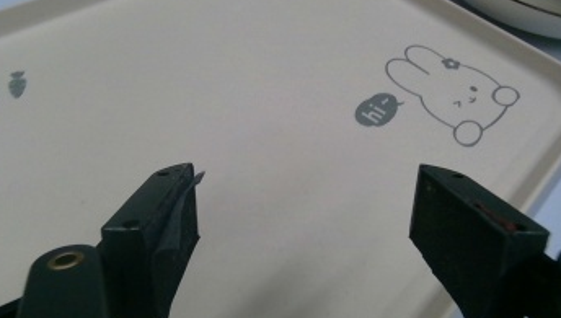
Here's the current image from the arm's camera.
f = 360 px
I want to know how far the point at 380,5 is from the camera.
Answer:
26.3 centimetres.
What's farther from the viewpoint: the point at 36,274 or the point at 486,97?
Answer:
The point at 486,97.
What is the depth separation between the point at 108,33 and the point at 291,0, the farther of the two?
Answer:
4.0 centimetres.
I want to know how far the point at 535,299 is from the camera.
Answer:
6.8 centimetres.
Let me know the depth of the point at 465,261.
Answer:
7.9 centimetres.
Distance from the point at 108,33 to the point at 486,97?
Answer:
23.2 centimetres.
